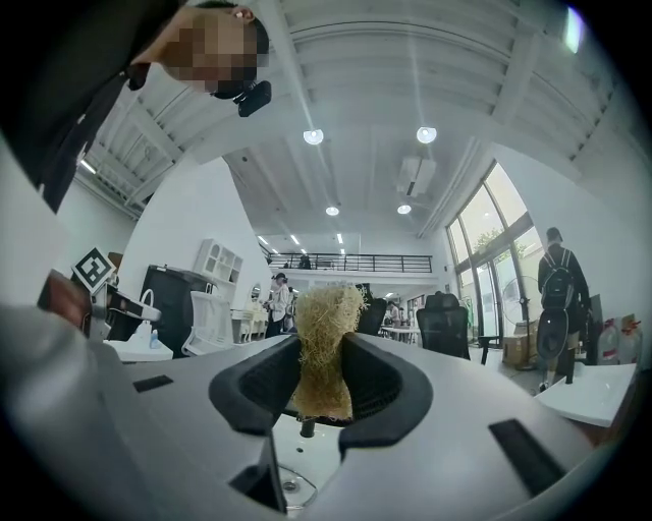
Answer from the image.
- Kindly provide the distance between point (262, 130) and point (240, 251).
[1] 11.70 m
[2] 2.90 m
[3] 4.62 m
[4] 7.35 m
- 2
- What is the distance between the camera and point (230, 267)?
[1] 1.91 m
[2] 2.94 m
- 2
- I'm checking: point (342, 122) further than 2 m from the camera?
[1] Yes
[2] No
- 2
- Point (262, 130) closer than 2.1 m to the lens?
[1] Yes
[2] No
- 1
